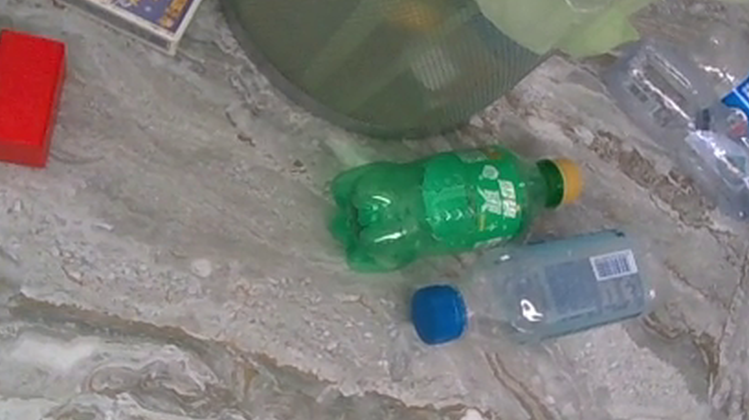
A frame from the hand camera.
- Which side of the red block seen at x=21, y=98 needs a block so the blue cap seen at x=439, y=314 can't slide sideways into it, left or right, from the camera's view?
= right
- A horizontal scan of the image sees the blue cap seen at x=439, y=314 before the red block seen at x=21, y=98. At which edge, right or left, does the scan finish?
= left
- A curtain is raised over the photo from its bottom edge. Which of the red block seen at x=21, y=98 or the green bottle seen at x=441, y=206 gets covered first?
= the green bottle
